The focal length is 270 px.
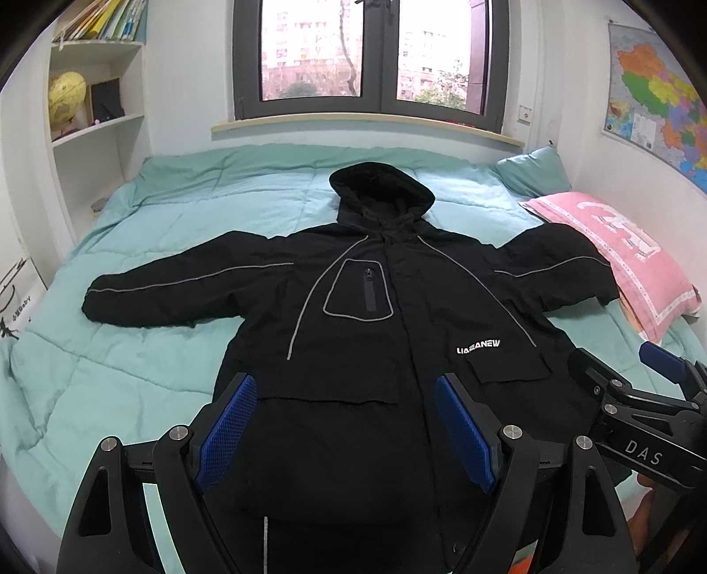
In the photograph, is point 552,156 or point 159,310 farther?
point 552,156

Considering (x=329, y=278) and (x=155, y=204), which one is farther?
(x=155, y=204)

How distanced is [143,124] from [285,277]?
1078 millimetres

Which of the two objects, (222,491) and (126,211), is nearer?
(222,491)

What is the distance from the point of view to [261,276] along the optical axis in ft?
1.380

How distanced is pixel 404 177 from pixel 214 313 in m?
0.569

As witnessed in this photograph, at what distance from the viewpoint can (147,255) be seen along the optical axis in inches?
20.54

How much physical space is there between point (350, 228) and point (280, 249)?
6.37 inches

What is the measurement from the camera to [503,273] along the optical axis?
510 mm

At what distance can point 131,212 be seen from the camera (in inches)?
26.70

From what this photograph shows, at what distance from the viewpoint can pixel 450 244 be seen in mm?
585

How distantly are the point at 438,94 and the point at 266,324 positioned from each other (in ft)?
3.882

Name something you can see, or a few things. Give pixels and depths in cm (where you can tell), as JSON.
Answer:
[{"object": "teal quilt", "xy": [132, 375], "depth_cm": 30.2}, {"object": "large black hooded jacket", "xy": [376, 309]}]

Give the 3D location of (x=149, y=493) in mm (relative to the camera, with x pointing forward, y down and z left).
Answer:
(184, 208, 216)

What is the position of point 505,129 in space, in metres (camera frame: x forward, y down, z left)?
(0.905, -0.798, -0.725)

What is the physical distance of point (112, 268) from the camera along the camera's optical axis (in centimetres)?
48.3

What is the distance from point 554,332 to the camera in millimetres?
394

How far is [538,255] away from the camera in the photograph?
490 mm
